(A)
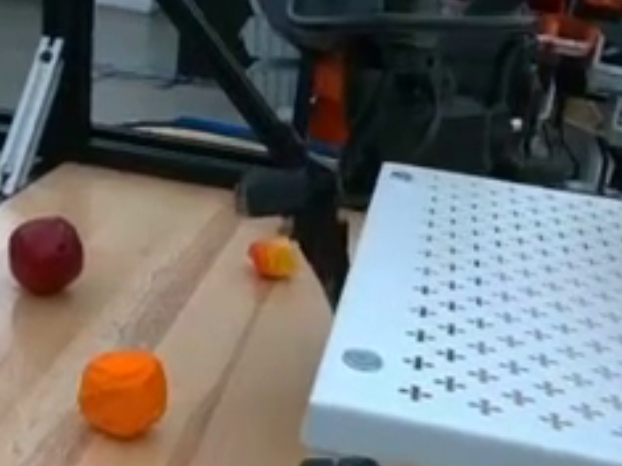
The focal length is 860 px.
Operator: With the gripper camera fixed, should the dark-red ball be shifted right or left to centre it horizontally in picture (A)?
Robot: right
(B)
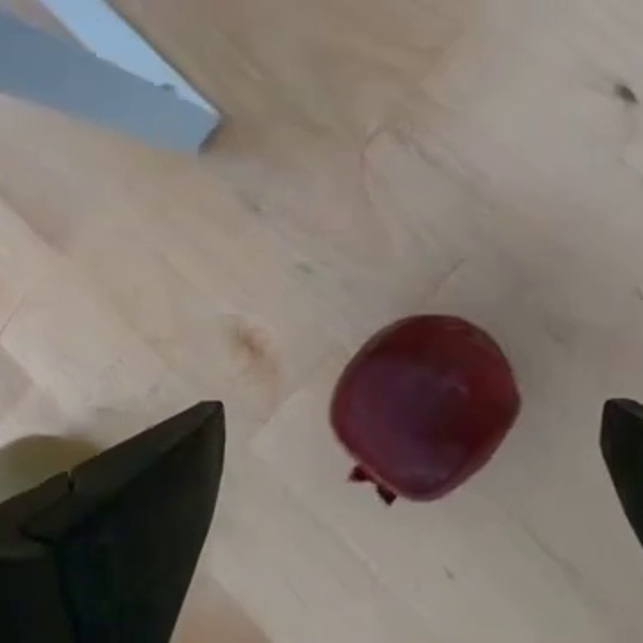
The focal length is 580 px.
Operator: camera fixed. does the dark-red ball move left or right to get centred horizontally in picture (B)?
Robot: left
